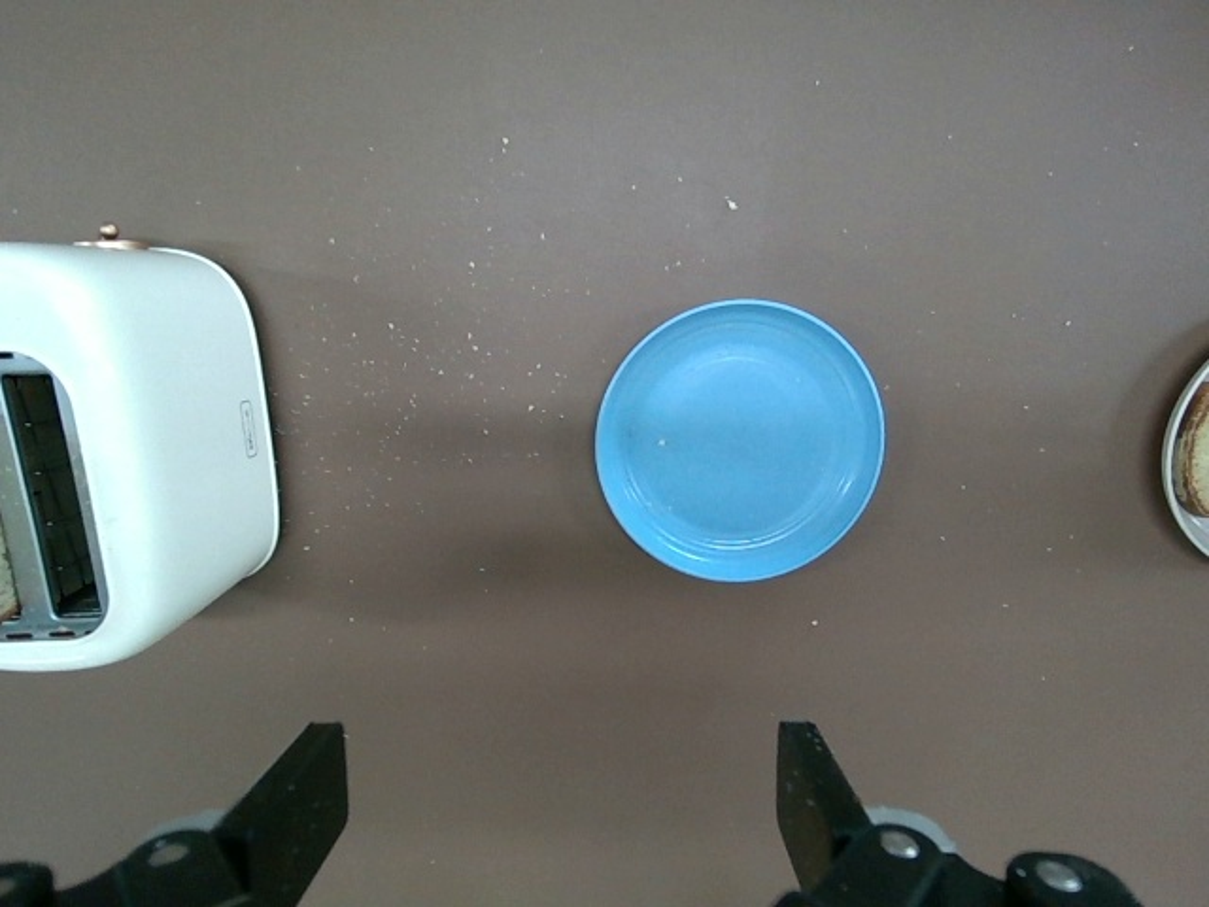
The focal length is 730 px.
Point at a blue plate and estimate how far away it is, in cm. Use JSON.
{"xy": [741, 426], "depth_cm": 51.6}
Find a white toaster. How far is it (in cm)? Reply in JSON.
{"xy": [136, 443], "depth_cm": 36.7}
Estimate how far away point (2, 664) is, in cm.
38.4
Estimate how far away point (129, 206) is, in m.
0.48
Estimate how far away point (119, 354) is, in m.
0.36
